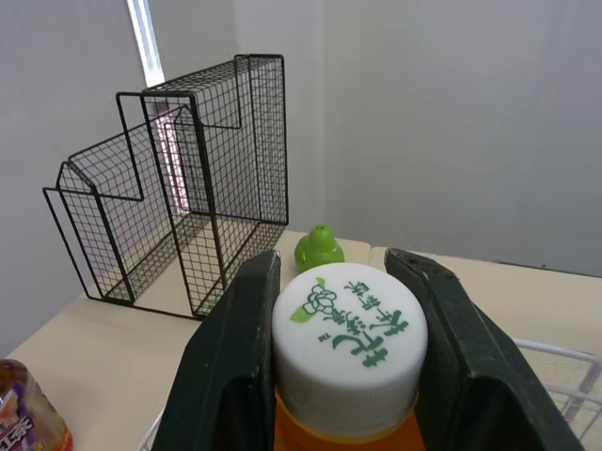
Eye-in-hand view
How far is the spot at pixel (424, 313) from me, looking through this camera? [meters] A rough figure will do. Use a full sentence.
The camera sees the spot at pixel (424, 313) at a depth of 0.07 m.
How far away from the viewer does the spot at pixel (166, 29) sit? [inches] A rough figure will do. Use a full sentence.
The spot at pixel (166, 29) has a depth from the camera of 28 in.
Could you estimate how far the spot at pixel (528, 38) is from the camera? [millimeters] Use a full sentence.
Looking through the camera, the spot at pixel (528, 38) is about 832 mm away.
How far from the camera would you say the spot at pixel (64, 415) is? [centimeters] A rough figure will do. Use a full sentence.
The camera sees the spot at pixel (64, 415) at a depth of 37 cm.
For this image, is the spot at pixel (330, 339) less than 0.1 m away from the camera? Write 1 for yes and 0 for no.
1
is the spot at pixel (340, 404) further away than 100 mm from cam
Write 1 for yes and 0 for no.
0
